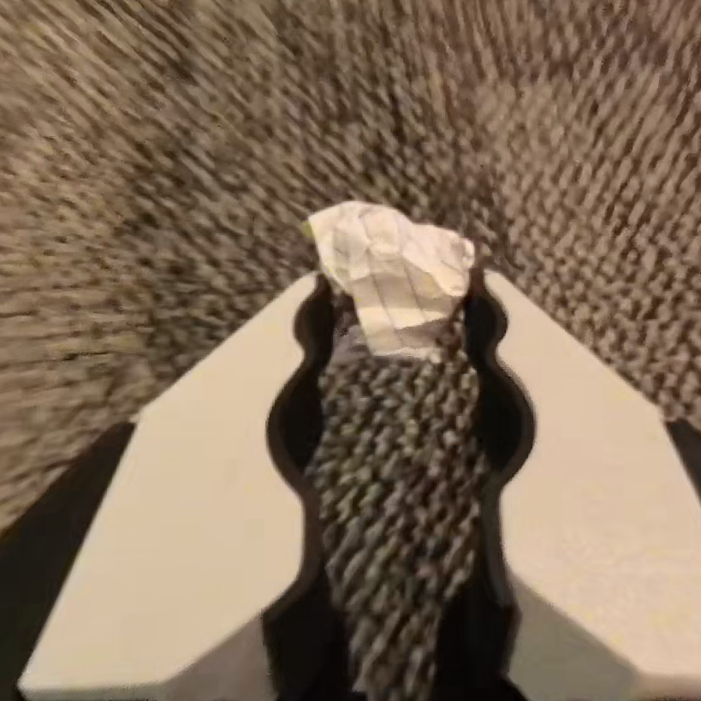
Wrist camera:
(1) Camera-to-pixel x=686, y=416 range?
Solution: Roughly 22.4 centimeters.
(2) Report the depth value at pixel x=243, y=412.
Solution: Roughly 9.7 centimeters.
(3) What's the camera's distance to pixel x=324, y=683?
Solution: Roughly 20.6 centimeters.
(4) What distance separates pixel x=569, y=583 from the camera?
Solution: Roughly 7.0 centimeters.
